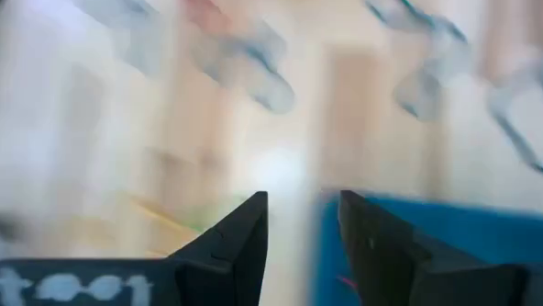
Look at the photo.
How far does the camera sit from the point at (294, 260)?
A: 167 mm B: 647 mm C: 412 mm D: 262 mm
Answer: D
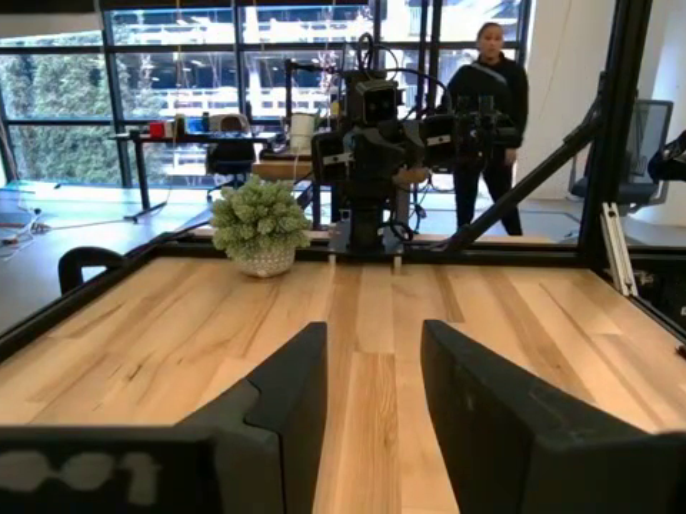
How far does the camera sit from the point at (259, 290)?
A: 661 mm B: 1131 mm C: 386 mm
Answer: A
